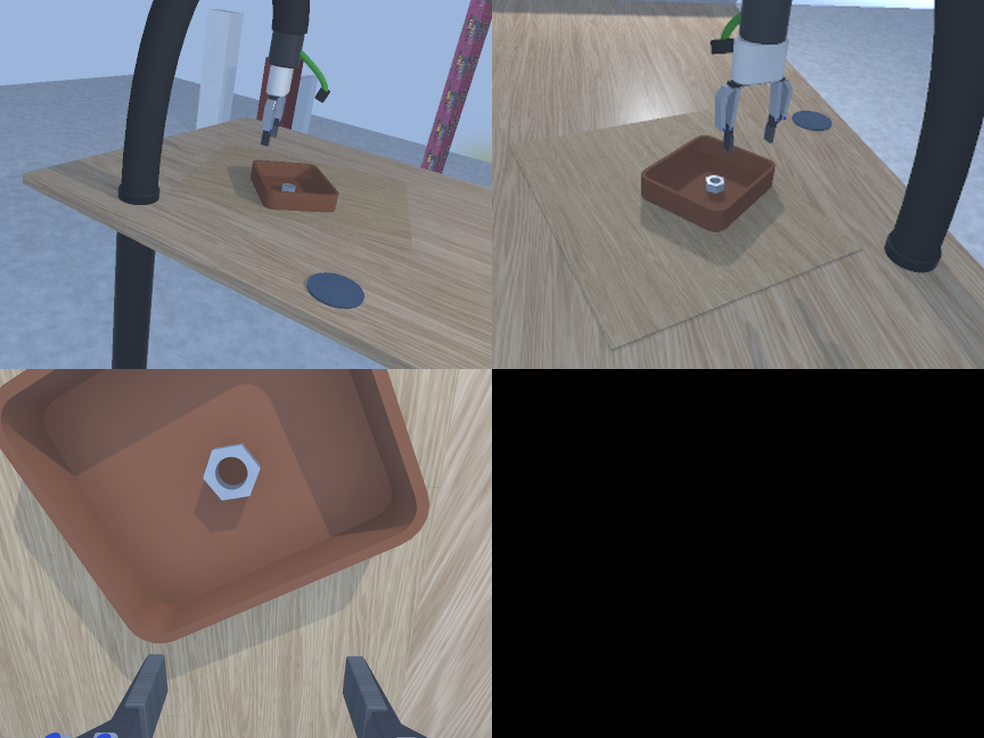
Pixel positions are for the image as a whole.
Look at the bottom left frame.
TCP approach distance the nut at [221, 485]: 10.9 centimetres
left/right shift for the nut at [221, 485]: left by 2.2 centimetres
